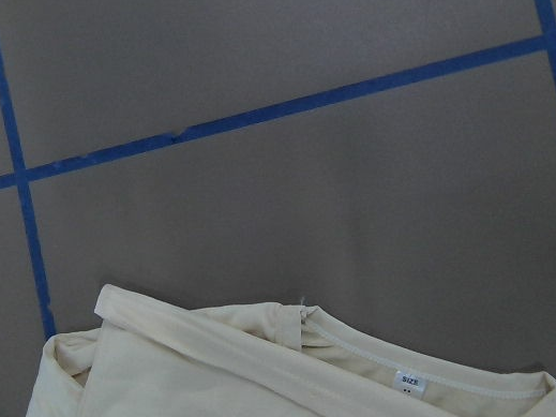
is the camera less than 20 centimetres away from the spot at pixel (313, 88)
No
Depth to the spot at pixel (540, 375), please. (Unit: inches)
About 12.7 inches
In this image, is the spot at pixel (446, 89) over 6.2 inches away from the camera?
Yes
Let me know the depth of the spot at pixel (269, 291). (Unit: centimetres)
About 35.0 centimetres
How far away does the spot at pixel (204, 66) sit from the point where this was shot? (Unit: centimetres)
About 36.1 centimetres
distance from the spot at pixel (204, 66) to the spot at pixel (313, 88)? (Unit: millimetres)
About 82 millimetres
